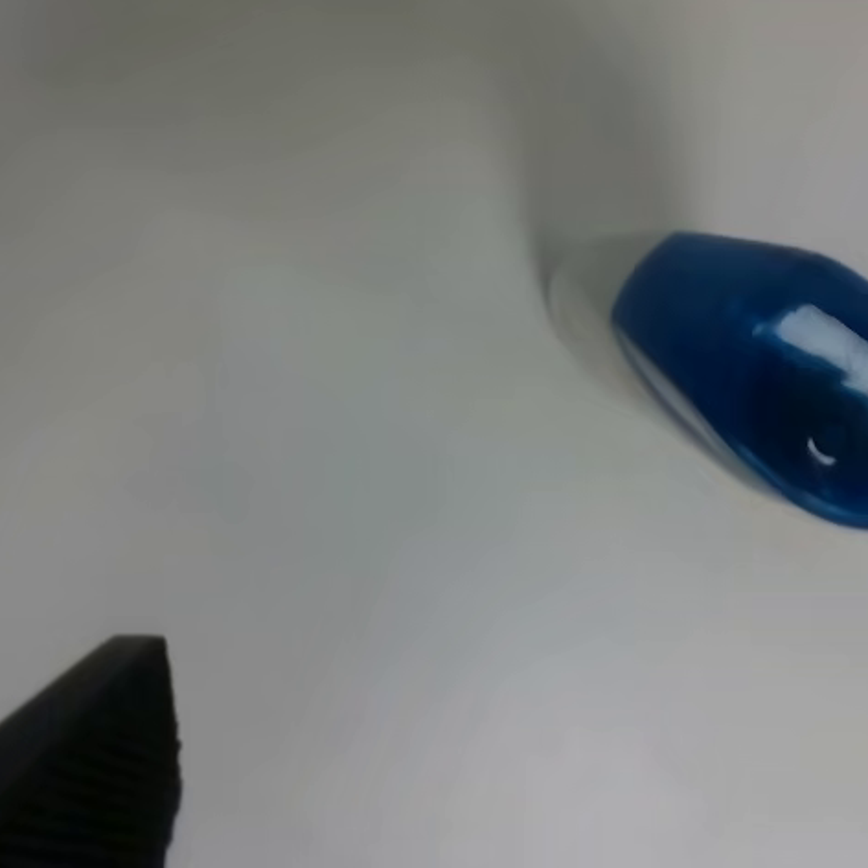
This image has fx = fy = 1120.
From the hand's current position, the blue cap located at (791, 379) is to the right.
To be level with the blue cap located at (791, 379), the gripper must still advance 5.5 centimetres.
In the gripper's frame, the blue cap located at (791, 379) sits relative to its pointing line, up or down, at 1.7 centimetres up.
